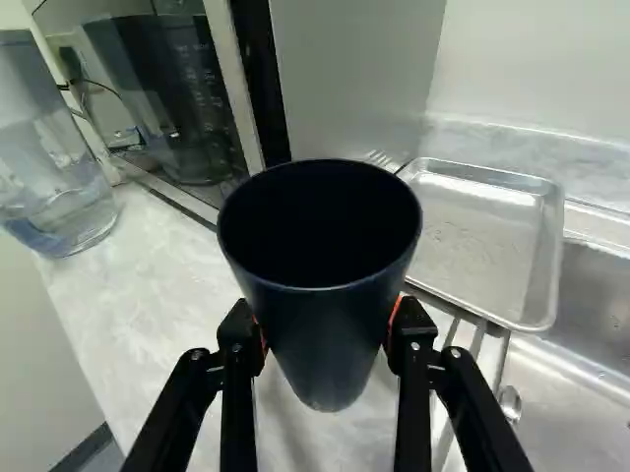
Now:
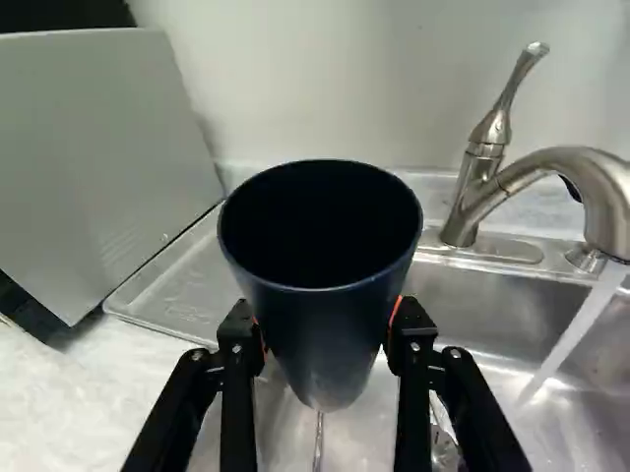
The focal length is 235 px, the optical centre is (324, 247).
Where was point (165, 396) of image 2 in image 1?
on the gripper
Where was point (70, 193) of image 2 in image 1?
[353, 99]
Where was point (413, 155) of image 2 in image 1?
out of view
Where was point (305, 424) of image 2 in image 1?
hidden
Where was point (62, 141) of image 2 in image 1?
[370, 30]
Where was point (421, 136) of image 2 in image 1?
out of view
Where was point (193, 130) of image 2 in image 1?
[430, 64]
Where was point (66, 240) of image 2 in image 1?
[334, 154]
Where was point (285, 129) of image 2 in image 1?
[539, 77]
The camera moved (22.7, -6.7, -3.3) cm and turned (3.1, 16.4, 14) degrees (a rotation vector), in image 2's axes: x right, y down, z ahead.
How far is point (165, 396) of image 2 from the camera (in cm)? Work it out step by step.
Same point in image 1: it moves with the camera, so can't triangulate
Estimated depth ≈ 9.9 cm
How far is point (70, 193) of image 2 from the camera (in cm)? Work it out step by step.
Same point in image 1: (353, 99)
Lens distortion: too large to triangulate
Estimated depth ≈ 27.1 cm
